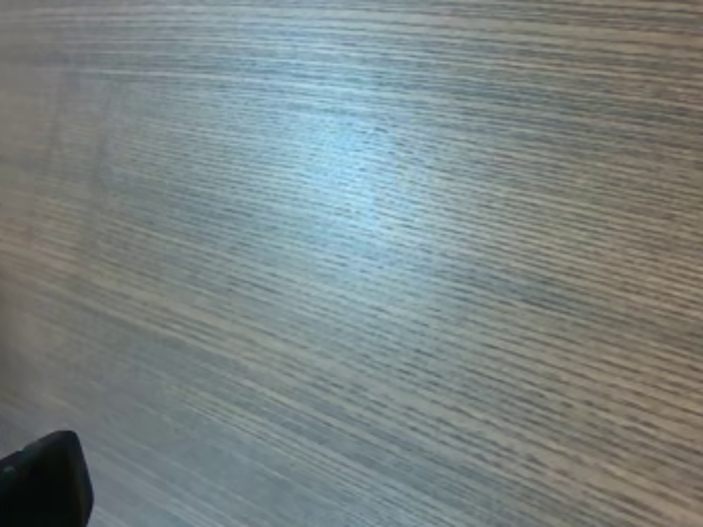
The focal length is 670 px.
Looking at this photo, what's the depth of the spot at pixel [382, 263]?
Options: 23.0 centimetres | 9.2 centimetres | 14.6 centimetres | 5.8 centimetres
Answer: 23.0 centimetres
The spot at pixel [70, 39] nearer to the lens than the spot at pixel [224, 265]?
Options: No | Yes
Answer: No
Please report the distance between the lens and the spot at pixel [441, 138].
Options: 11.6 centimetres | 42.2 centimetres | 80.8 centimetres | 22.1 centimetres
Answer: 22.1 centimetres
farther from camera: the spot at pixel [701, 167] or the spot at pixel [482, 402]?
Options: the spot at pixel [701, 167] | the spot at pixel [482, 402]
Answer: the spot at pixel [482, 402]
